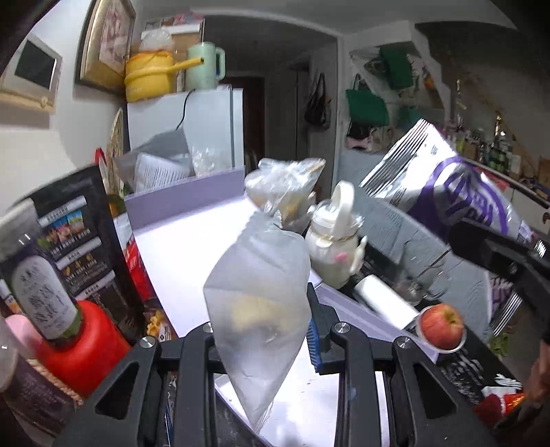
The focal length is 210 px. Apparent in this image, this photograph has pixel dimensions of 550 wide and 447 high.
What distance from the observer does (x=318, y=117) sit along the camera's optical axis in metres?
1.887

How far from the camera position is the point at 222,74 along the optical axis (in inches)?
30.48

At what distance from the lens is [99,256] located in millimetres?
194

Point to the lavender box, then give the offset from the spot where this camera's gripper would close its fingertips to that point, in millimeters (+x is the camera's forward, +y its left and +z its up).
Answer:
[193,247], offset (163, 118, 13)

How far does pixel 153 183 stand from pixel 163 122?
1.635ft

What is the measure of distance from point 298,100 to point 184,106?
2.450 meters

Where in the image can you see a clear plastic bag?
(258, 296)

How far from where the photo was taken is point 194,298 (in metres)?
0.245

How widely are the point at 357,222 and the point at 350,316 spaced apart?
150 millimetres

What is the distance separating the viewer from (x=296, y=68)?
7.586 ft

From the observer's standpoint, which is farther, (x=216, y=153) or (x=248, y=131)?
(x=248, y=131)

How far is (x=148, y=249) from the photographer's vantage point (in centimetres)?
26.6

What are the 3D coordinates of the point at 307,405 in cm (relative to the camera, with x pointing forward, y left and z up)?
(19.4, -4.1, -21.4)

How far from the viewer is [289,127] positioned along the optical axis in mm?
2929

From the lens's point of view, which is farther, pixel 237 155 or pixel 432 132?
pixel 237 155

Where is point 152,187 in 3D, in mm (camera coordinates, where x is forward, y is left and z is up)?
(382, 255, 94)

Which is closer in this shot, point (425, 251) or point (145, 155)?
point (425, 251)

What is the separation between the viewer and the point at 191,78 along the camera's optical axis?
671 mm

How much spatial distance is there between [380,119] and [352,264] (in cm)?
181.4
